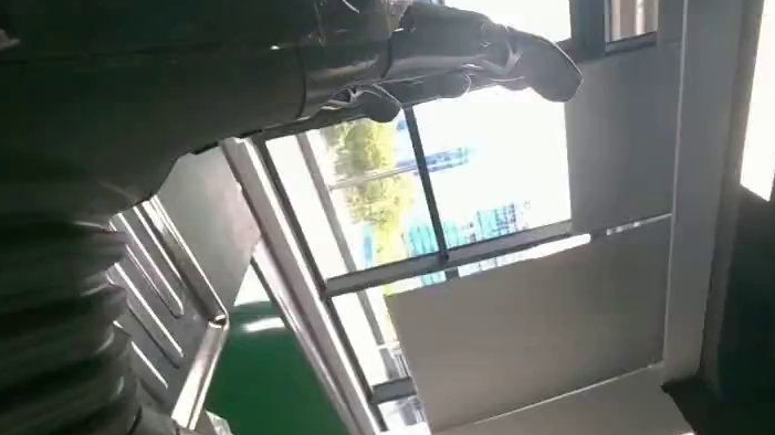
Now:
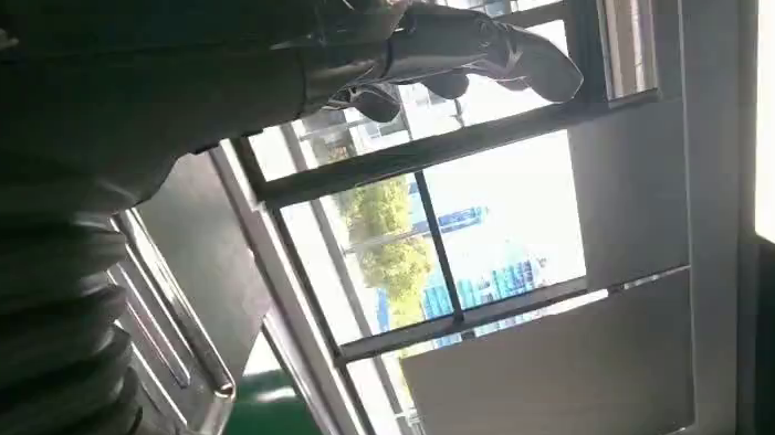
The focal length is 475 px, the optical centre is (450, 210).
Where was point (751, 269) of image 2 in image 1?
[730, 220]
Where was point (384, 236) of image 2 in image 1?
[370, 173]
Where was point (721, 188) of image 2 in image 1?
[710, 139]
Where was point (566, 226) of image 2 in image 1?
[554, 171]
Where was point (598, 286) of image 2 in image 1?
[581, 231]
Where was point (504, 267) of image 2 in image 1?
[488, 209]
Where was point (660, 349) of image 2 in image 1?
[635, 293]
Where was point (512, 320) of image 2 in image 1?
[494, 261]
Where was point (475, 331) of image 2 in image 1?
[459, 270]
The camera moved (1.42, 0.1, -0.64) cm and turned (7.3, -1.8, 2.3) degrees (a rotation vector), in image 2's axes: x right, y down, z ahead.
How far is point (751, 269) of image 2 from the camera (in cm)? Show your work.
Same point in image 1: (730, 220)
Lens distortion: small
Without the rotation = (730, 220) rotated by (-7.3, 1.8, -2.3) degrees = (755, 270)
Disparity in x = 755 - 751 = 4 px, too small to triangulate
Depth ≈ 288.6 cm
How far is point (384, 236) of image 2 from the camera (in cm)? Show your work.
Same point in image 1: (370, 173)
Lens distortion: small
Without the rotation = (370, 173) rotated by (-7.3, 1.8, -2.3) degrees = (385, 237)
Disparity in x = 385 - 384 = 1 px, too small to triangulate
Depth ≈ 288.2 cm
